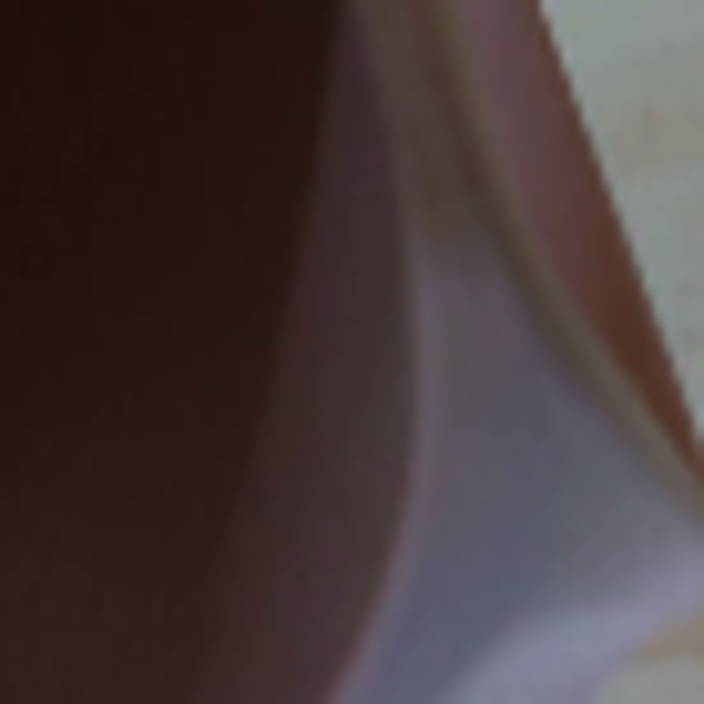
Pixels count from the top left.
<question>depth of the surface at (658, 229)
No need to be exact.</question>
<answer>161 mm</answer>
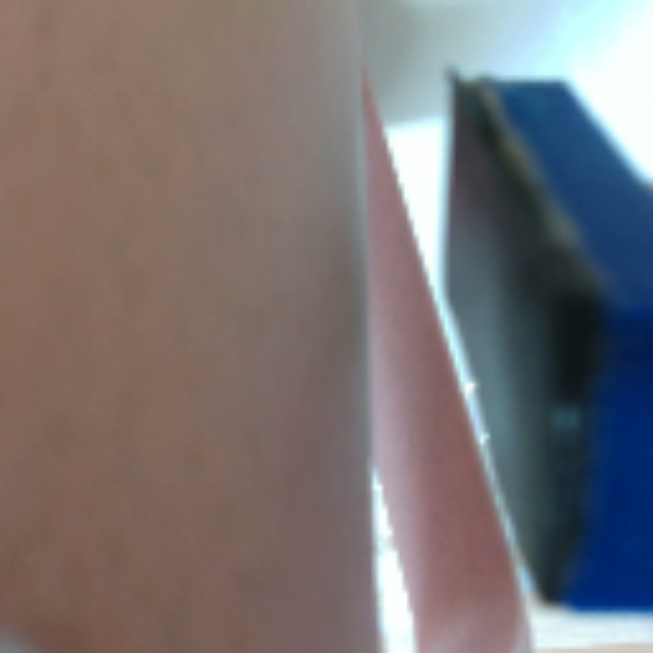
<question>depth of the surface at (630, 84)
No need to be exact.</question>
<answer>227 mm</answer>
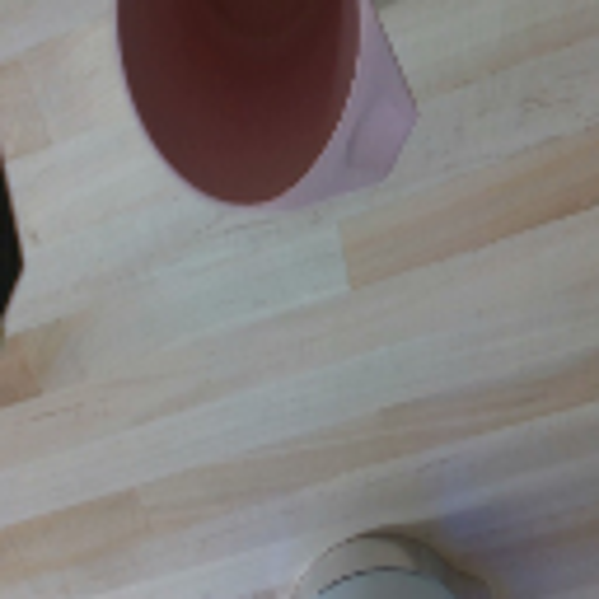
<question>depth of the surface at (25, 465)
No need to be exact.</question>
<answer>376 mm</answer>
